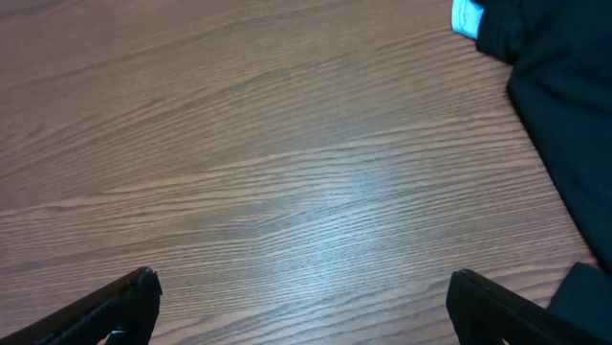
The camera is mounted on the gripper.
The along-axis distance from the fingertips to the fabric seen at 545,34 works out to 0.262 meters.
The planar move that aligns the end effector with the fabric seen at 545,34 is 0.237 meters to the right and 0.068 meters up.
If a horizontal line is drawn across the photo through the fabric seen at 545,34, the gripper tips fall below it.
